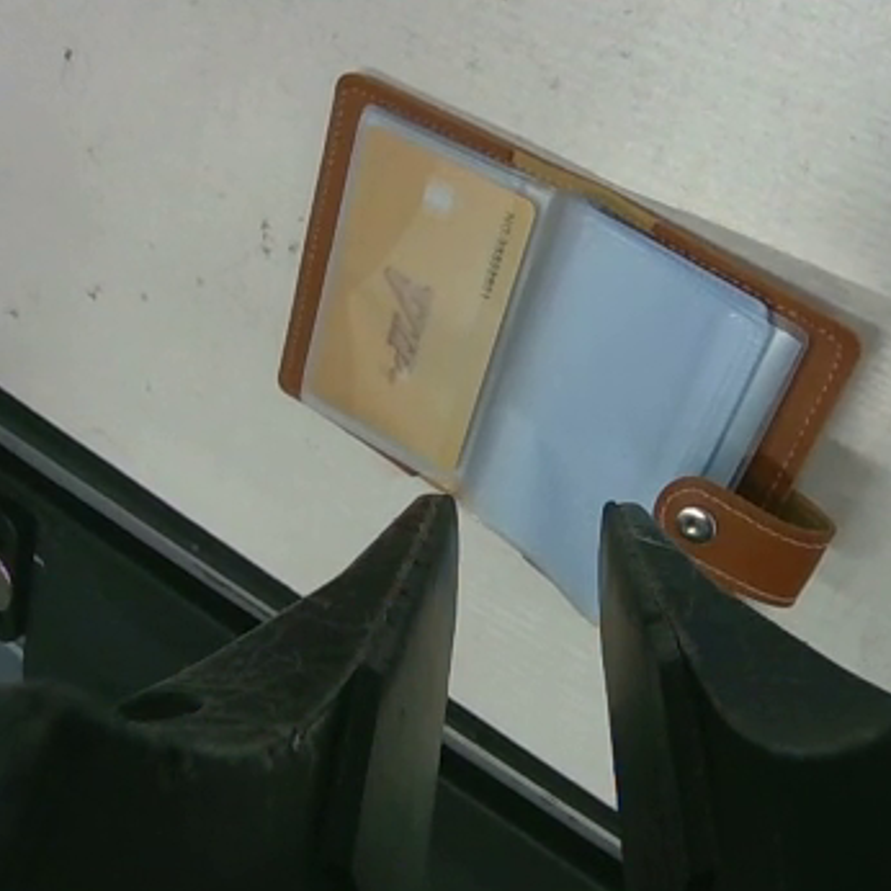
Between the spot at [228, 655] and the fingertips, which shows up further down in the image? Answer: the spot at [228, 655]
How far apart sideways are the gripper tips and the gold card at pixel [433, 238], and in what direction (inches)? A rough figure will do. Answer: 1 inch left
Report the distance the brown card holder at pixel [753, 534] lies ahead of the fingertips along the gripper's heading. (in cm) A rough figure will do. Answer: approx. 4 centimetres
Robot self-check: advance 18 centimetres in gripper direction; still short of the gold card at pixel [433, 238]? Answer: no
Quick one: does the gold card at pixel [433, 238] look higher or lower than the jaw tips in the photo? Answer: higher
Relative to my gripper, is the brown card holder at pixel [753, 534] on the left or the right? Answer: right
